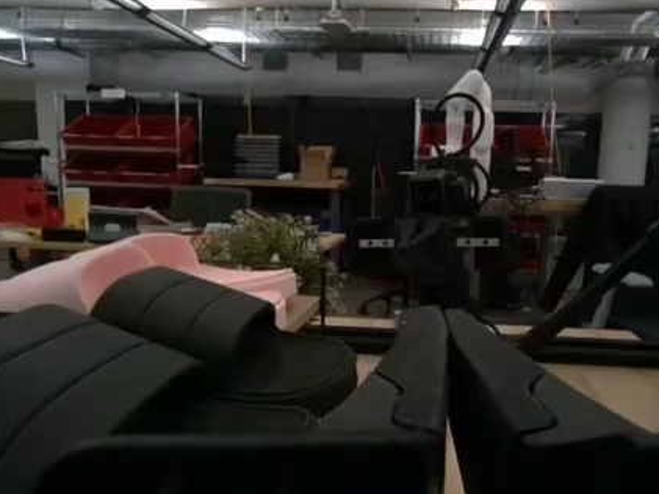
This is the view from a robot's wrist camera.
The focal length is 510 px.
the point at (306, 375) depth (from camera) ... 27 cm
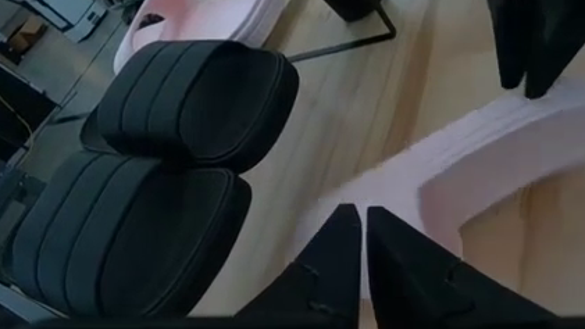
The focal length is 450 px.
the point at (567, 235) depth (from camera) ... 28 cm
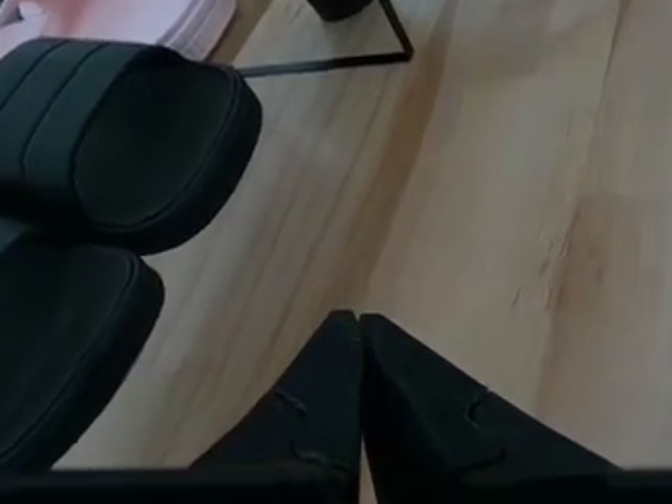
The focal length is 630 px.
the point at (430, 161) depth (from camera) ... 43 cm
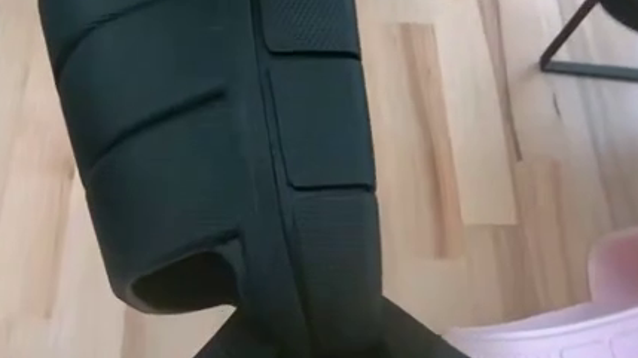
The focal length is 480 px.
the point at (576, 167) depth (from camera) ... 38 cm
